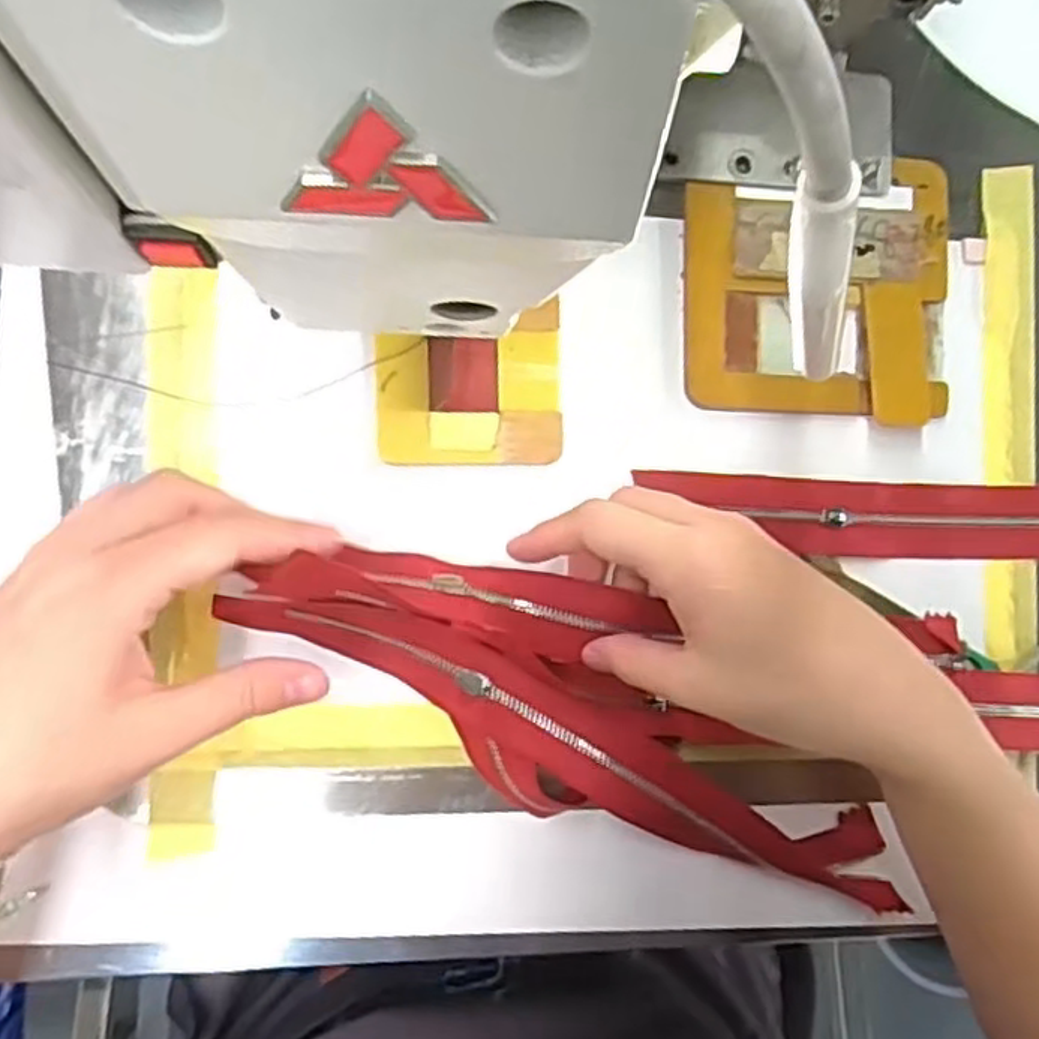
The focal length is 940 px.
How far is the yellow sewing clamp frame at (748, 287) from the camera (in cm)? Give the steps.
Edge pixels: (897, 158), (895, 428)
Actual size ≈ 11.1 cm
Size in the image = √((897 − 895)² + (428 − 158)²) = 270 px
Distance from the camera = focal length × actual size / size in the image = 940 × 11.1 / 270 = 38.6 cm
